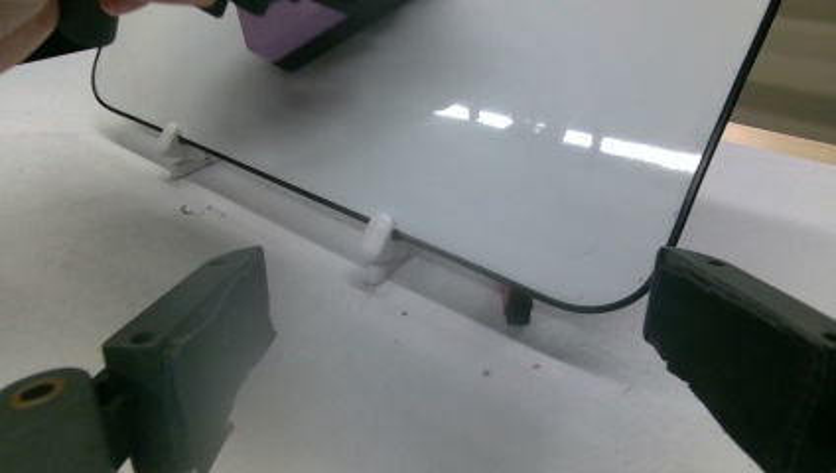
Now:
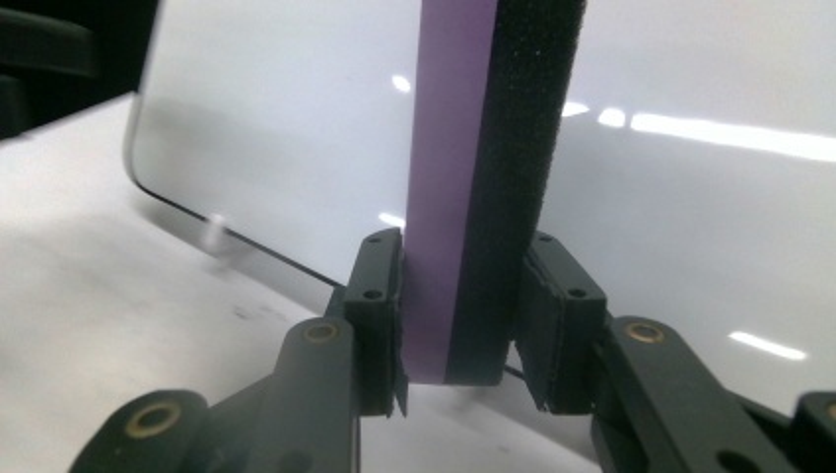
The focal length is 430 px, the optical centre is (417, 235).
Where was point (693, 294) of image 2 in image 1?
[562, 161]
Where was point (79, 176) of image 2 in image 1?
[47, 104]
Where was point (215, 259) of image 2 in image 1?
[169, 170]
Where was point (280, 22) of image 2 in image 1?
out of view
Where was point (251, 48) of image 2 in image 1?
out of view
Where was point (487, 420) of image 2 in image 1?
[395, 293]
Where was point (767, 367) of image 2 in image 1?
[616, 217]
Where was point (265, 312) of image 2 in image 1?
[208, 210]
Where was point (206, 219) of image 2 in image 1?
[162, 129]
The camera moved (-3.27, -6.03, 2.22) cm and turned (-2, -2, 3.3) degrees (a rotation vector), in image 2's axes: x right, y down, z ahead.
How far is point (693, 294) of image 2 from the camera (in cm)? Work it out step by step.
Same point in image 1: (562, 161)
Lens distortion: small
Without the rotation = (562, 161) rotated by (2, 2, -3.3) degrees = (575, 136)
Disparity in y = 136 - 294 = -158 px
Pixels from centre = 136 - 235 = -99 px
Depth = (focal length · move down - pixels from centre · move ahead) / disparity = (430 · (-6.03) - (-99) · 2.22) / (-158) = (-2592.9 - (-219.78)) / (-158) = -2373.12 / (-158) = 15.0 cm
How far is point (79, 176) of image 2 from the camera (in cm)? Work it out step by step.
Same point in image 1: (47, 104)
Lens distortion: small
Without the rotation = (47, 104) rotated by (2, 2, -3.3) degrees = (62, 112)
Disparity in y = 112 - 176 = -64 px
Pixels from centre = 112 - 235 = -123 px
Depth = (focal length · move down - pixels from centre · move ahead) / disparity = (430 · (-6.03) - (-123) · 2.22) / (-64) = (-2592.9 - (-273.06)) / (-64) = -2319.84 / (-64) = 36.2 cm
